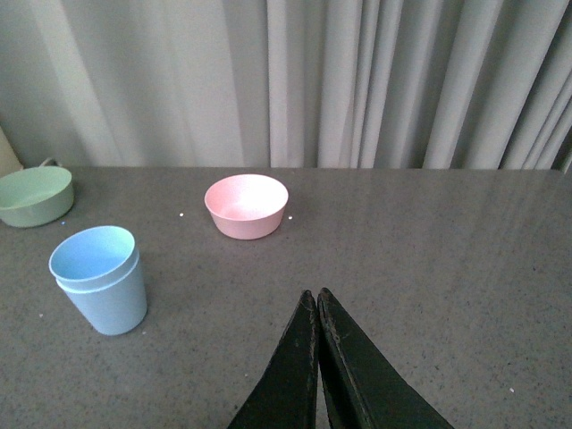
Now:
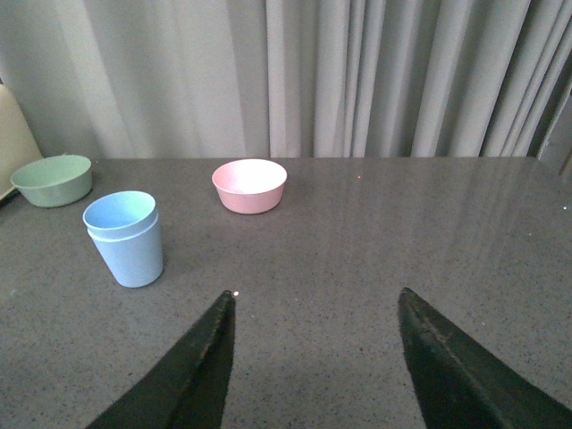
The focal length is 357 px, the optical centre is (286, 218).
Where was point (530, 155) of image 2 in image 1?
[555, 167]
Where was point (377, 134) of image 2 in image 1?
[388, 143]
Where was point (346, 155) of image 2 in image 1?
[353, 165]
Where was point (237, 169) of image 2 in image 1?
[232, 188]
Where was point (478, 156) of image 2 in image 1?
[498, 168]
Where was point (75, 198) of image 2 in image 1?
[54, 217]
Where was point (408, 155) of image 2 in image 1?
[421, 164]
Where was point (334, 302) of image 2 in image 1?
hidden
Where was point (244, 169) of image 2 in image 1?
[240, 188]
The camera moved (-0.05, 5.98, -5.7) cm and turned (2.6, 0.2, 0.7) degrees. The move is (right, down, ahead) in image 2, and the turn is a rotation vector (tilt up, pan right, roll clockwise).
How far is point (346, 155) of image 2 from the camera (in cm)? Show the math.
Match in image 1: (353, 165)
Lens distortion: small
Corrected for the turn = (353, 165) rotated by (-2.6, -0.2, -0.7) degrees = (351, 181)
Parallax in y = 181 - 155 = 26 px
Pixels from centre = 181 - 218 = -37 px
Depth = (focal length × move down - pixels from centre × move ahead) / parallax = (357 × 5.98 - (-37) × (-5.7)) / 26 = (2134.86 - 210.9) / 26 = 1923.96 / 26 = 74.0 cm
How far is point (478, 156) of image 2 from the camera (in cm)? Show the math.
Match in image 1: (498, 168)
Lens distortion: small
Corrected for the turn = (498, 168) rotated by (-2.6, -0.2, -0.7) degrees = (495, 182)
Parallax in y = 182 - 156 = 26 px
Pixels from centre = 182 - 218 = -36 px
Depth = (focal length × move down - pixels from centre × move ahead) / parallax = (357 × 5.98 - (-36) × (-5.7)) / 26 = (2134.86 - 205.2) / 26 = 1929.66 / 26 = 74.2 cm
